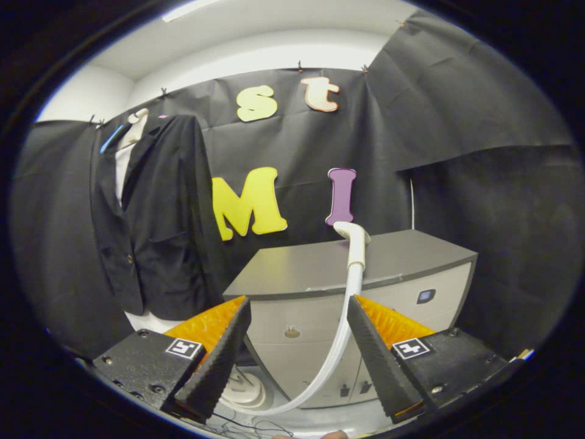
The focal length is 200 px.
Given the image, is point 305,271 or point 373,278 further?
point 305,271

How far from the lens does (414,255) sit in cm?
38.0

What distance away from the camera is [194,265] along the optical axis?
40.3 centimetres

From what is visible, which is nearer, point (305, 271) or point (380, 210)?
point (305, 271)

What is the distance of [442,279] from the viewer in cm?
29.6

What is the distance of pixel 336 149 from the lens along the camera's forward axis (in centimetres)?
81.3

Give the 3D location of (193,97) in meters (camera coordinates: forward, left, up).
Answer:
(0.786, 0.576, 0.789)

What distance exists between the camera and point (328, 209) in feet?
2.795

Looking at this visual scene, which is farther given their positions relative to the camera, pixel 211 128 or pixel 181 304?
pixel 211 128

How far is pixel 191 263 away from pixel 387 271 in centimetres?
41.7

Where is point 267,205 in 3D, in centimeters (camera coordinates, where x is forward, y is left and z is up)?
(85.1, 10.8, 7.1)

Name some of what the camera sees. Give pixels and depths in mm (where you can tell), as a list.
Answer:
- small dark panel (425, 296): 304 mm
- jacket (154, 225): 371 mm
- steamer hose (340, 335): 239 mm
- booth wall (455, 152): 422 mm
- pale hanger (138, 117)
- grey cabinet (285, 274): 405 mm

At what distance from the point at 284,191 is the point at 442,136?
68.9cm

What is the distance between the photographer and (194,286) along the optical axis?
0.389m

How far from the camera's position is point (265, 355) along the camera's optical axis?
347mm

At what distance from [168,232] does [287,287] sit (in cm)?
29.5

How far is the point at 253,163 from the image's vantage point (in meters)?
0.831

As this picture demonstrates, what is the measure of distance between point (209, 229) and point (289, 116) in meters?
0.709
